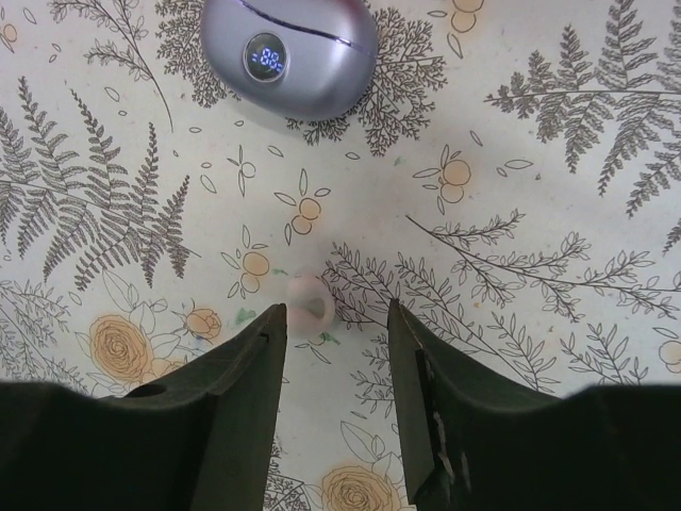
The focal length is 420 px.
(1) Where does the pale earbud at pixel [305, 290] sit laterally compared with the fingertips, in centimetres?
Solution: left 1.4
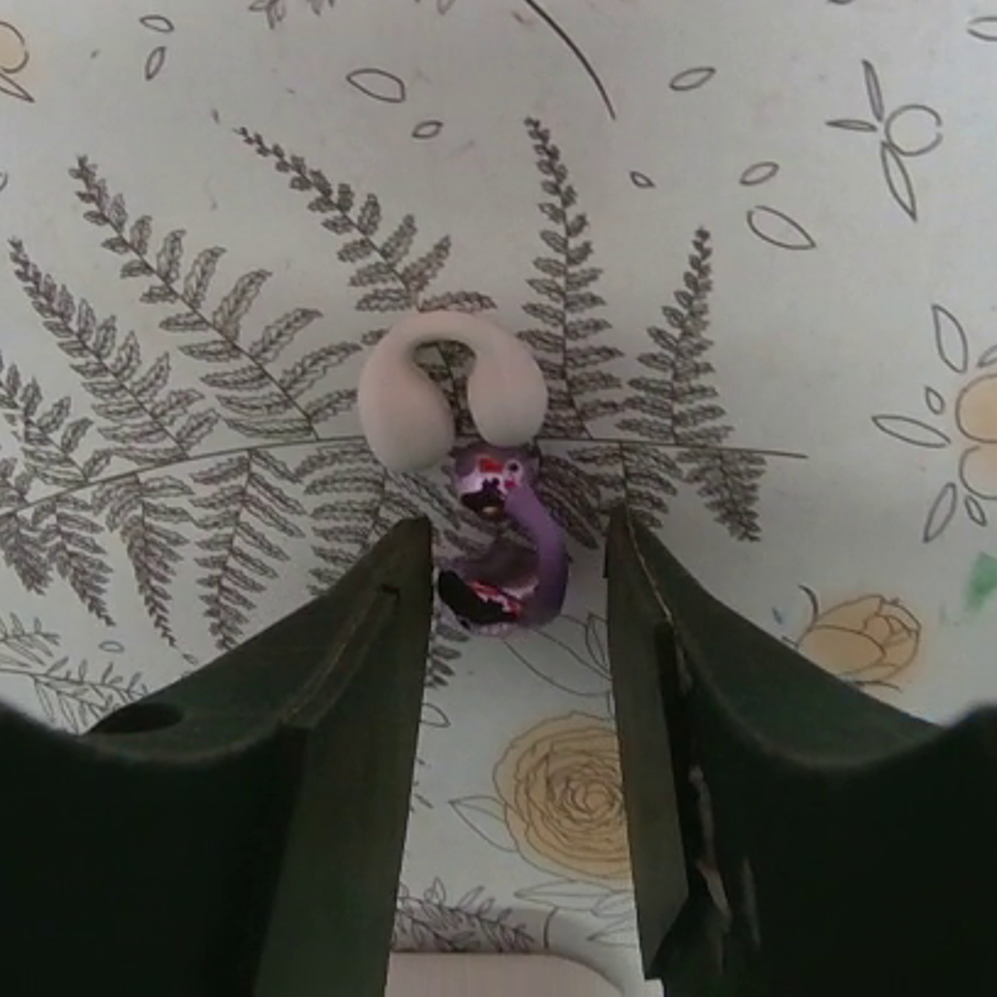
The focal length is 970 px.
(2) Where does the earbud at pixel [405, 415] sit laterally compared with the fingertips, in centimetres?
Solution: left 1.6
